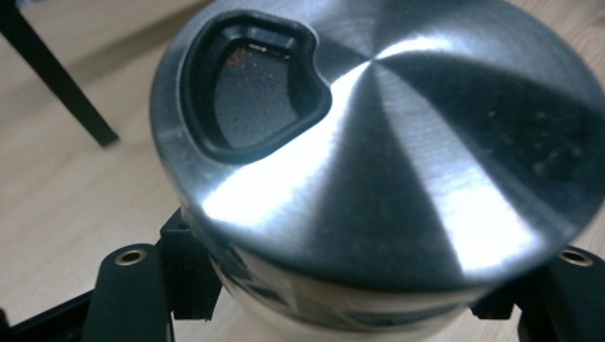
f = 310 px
From the camera's point of view, which is nearer: point column 96, row 16 or point column 72, row 287? Point column 72, row 287
Looking at this photo, would you say point column 167, row 37 is nearer to the camera than point column 144, row 227? No
From where this photo was taken, how far away is point column 90, row 64 (cm)? About 29.6 centimetres
Please tell me the depth of point column 86, row 113 as seen from the camera. Use cm. About 20.5 centimetres
Find the real distance, not the image one, between point column 82, row 185 and point column 144, row 227. Use cm. About 6.2 centimetres
